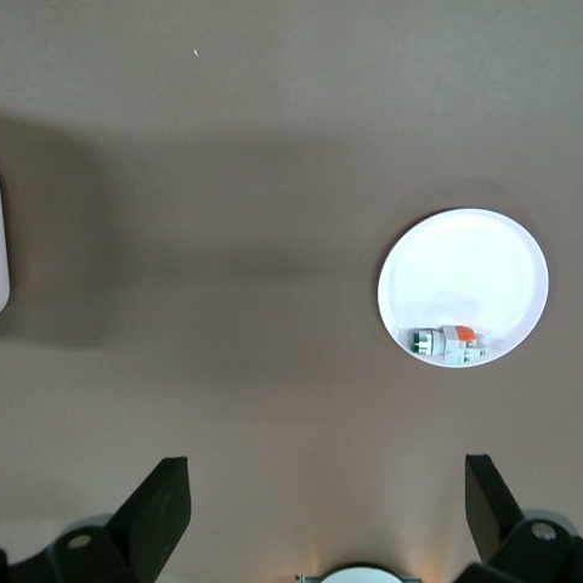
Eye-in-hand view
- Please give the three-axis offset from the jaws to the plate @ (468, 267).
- right by 135 millimeters, up by 46 millimeters, forward by 361 millimeters
